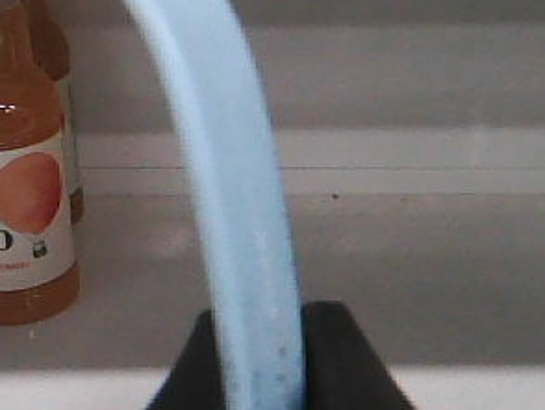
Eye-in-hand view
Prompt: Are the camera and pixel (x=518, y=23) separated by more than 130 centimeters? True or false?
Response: false

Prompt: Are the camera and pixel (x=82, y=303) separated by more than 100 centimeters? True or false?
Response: false

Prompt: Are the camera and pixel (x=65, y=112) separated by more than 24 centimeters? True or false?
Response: true

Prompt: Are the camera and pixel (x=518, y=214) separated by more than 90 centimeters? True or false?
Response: false

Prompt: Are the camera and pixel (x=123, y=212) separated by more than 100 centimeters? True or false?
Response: false

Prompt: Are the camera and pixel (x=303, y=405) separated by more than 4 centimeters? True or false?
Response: true

